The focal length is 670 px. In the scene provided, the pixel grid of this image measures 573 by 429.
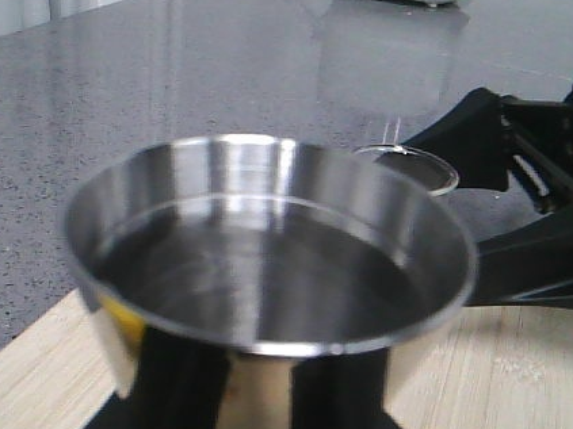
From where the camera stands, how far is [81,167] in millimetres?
430

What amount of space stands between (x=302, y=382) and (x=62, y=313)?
0.783 ft

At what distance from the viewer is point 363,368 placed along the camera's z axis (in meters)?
0.061

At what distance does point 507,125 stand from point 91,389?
9.10 inches

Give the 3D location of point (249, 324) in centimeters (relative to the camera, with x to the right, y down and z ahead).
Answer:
(-0.5, 1.6, 9.7)

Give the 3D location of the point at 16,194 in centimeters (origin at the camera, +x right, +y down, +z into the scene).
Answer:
(-16.0, -1.2, 38.9)

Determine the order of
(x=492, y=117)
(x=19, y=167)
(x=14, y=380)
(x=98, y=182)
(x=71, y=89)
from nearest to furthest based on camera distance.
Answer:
(x=98, y=182) → (x=14, y=380) → (x=492, y=117) → (x=19, y=167) → (x=71, y=89)

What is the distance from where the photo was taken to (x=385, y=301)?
88 mm

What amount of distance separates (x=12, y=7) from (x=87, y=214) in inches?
25.78

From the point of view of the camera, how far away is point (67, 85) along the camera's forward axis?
55.1 centimetres

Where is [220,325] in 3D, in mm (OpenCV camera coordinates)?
(-10, 16, 97)

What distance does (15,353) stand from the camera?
0.827 ft

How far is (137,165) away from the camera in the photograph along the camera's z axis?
3.44 inches

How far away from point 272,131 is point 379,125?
9.7cm

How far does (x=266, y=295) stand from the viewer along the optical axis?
97 mm

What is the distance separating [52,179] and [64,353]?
183mm

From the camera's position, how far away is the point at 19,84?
0.537 meters

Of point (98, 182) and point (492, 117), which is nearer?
point (98, 182)

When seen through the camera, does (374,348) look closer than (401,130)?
Yes

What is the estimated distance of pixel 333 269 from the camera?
0.094 m

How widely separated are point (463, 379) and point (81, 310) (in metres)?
0.161

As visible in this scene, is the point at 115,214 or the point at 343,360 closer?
the point at 343,360

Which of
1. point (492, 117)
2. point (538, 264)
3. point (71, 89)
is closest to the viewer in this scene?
point (538, 264)
